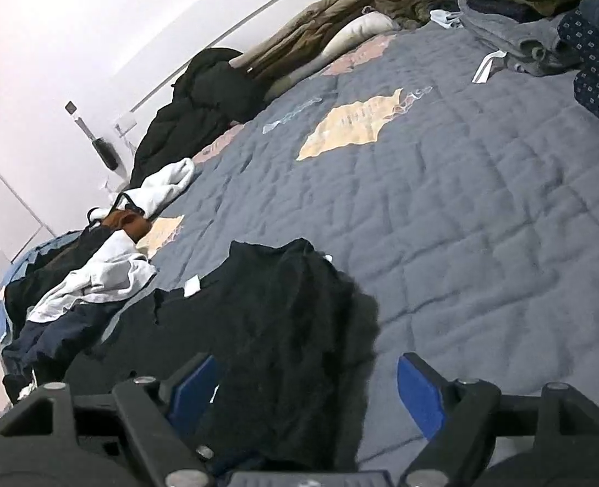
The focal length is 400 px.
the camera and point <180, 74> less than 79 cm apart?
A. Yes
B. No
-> B. No
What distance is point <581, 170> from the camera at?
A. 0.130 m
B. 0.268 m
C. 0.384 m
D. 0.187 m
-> B. 0.268 m
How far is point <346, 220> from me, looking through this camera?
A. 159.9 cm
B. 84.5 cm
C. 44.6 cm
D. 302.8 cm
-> C. 44.6 cm
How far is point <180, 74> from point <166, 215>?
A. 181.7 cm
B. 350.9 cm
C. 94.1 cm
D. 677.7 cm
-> C. 94.1 cm
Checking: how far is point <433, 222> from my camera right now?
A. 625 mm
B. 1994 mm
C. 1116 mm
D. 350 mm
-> D. 350 mm
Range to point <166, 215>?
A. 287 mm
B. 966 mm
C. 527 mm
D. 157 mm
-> B. 966 mm
